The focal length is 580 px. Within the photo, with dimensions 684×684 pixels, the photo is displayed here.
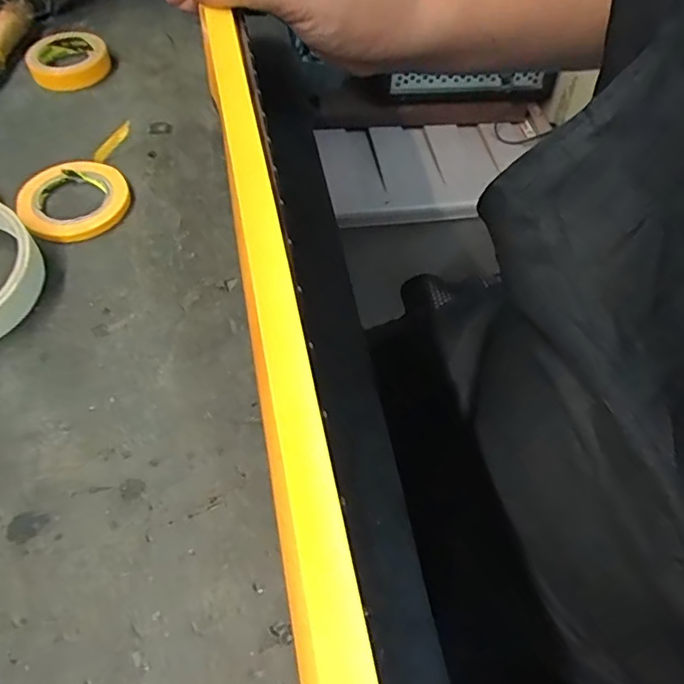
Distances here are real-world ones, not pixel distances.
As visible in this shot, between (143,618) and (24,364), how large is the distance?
13.2cm

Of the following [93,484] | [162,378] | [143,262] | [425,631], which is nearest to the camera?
[425,631]

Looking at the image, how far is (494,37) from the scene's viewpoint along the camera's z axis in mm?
374

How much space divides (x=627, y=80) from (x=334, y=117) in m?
0.750

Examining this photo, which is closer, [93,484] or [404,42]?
[93,484]

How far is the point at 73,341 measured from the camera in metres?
0.276

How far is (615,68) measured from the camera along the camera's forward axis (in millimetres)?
288

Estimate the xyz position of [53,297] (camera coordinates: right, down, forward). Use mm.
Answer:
(-144, -23, 289)

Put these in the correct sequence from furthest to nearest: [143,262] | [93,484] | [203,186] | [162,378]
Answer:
[203,186]
[143,262]
[162,378]
[93,484]

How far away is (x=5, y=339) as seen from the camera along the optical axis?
0.900 ft

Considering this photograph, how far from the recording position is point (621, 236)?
0.230 meters

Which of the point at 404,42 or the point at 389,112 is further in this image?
the point at 389,112

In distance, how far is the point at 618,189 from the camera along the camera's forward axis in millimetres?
228

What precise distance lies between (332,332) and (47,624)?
0.549 ft

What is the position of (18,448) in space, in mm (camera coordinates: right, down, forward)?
(-136, 45, 243)

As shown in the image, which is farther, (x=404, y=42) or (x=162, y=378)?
(x=404, y=42)

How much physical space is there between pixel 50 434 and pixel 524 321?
312 mm

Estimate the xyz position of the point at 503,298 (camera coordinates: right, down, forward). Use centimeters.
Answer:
(12.3, -3.3, 43.8)

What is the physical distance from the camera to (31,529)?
225 mm

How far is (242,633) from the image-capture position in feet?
0.680

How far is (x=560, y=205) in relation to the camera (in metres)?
0.238

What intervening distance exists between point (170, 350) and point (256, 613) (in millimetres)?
124

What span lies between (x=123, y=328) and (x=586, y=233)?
21.4 centimetres
